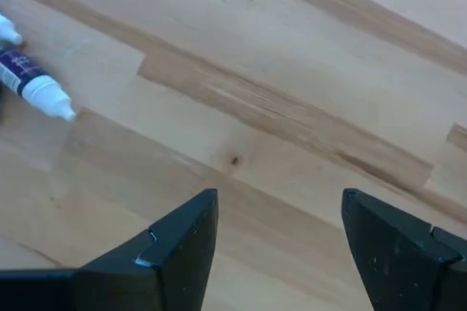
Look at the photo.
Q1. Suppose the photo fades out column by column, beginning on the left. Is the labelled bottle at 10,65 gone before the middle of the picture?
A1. yes

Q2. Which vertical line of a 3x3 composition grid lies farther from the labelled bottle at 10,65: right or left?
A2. right

